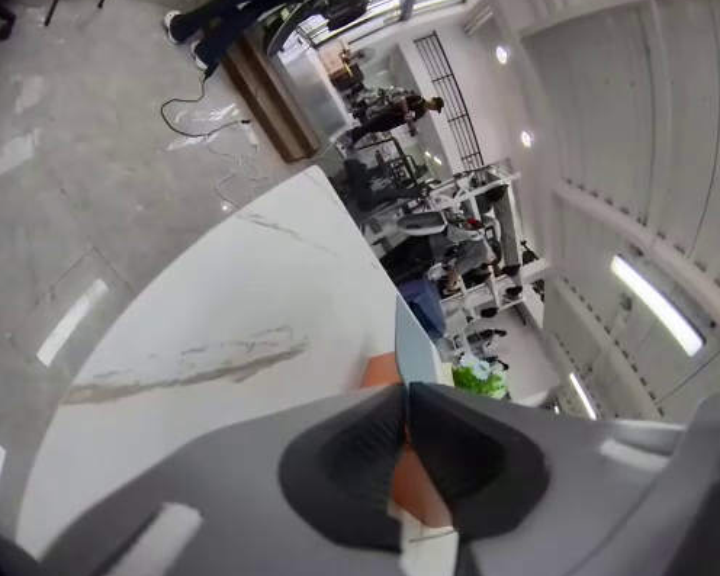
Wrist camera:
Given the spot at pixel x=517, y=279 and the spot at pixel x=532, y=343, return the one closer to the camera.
the spot at pixel x=517, y=279
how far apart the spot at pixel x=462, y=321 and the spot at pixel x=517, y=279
1.02 meters
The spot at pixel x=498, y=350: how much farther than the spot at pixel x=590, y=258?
2.58 meters
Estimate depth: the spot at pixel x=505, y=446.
0.06 meters
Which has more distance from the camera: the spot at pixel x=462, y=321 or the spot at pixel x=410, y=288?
the spot at pixel x=462, y=321
